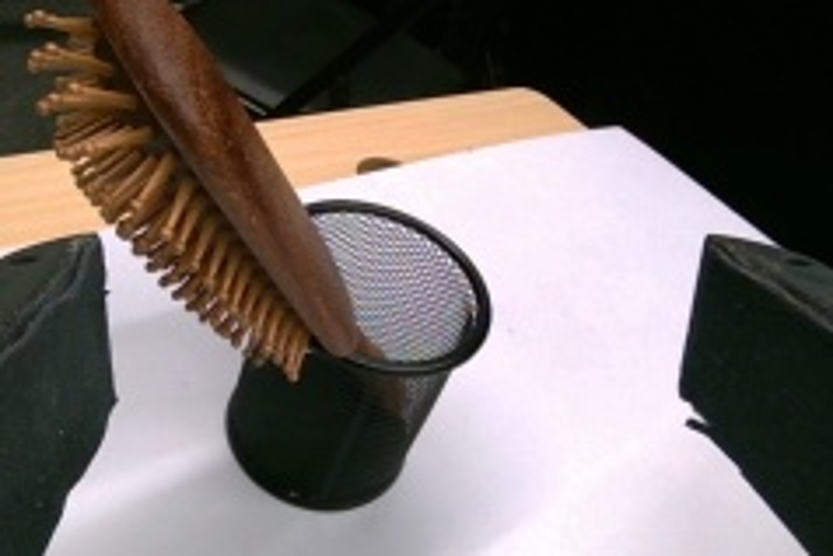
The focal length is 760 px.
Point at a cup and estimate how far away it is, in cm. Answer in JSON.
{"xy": [355, 382], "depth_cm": 26.1}
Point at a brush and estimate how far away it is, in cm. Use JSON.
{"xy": [197, 155], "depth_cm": 15.2}
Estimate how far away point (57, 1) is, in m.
1.852
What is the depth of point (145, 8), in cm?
15.8
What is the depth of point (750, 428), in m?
0.092
